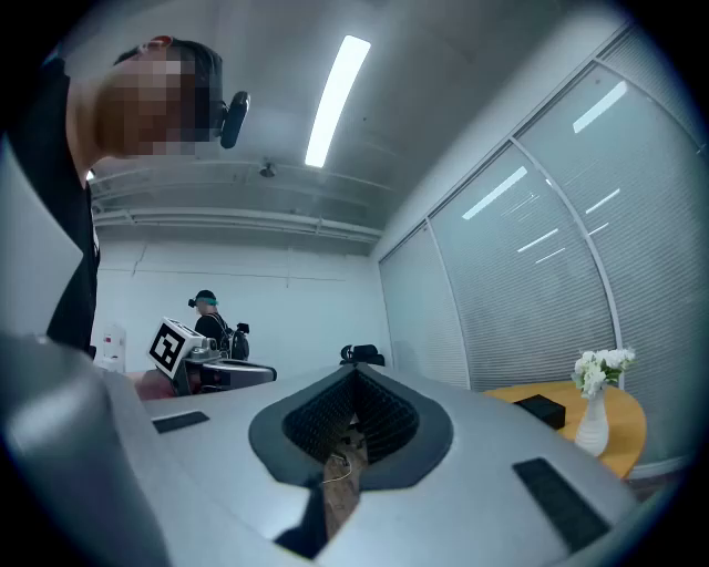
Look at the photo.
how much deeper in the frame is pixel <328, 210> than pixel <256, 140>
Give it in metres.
1.07 m

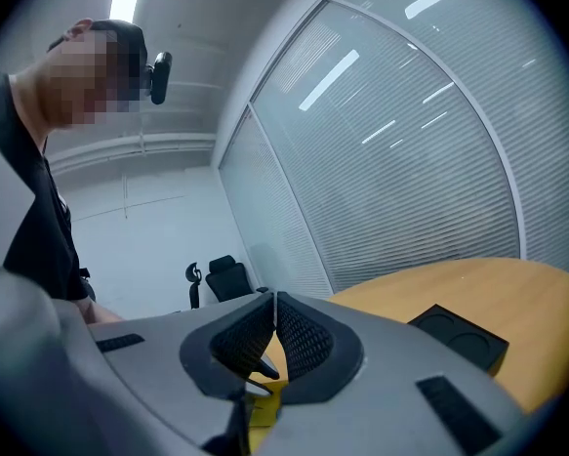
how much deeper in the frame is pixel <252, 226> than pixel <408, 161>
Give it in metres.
1.07 m

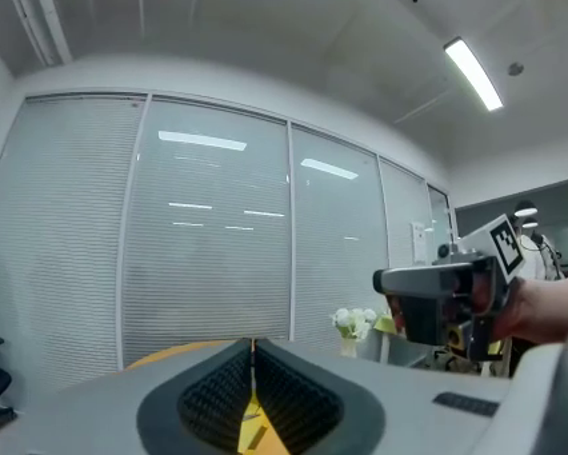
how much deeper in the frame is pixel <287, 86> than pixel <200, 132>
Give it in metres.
0.46 m

